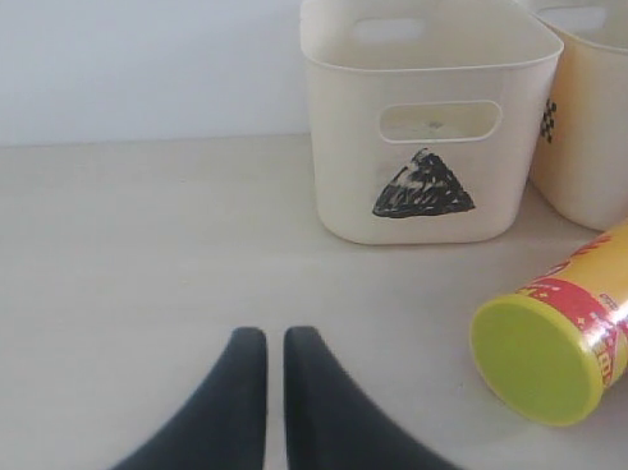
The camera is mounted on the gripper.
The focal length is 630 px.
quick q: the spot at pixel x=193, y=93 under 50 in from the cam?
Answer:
Yes
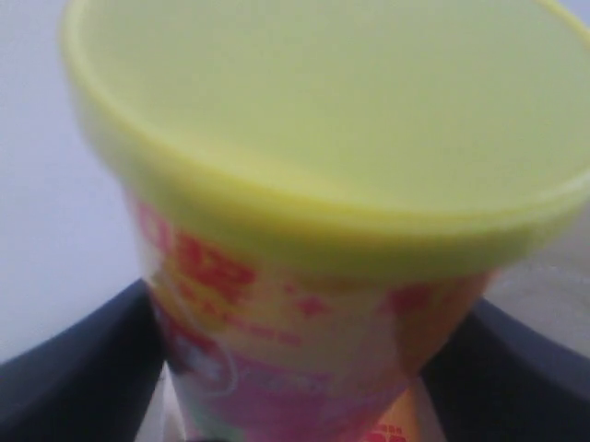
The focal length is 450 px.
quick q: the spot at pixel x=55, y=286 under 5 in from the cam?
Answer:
No
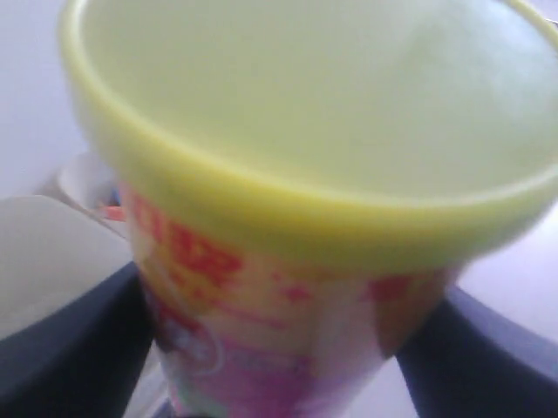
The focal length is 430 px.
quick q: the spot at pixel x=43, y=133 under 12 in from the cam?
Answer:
No
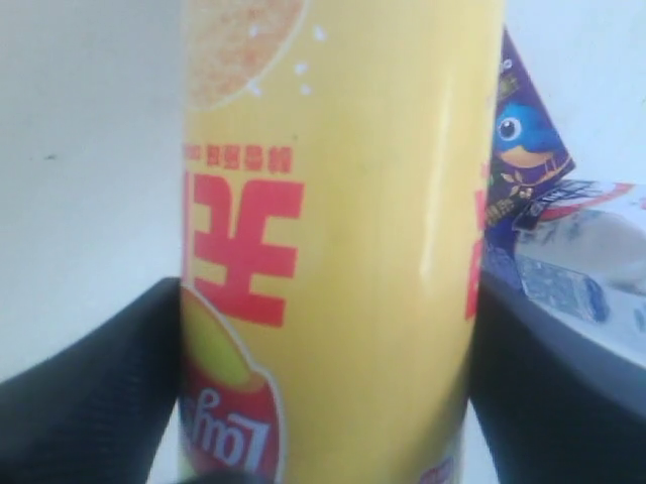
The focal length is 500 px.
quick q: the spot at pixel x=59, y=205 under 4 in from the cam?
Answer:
No
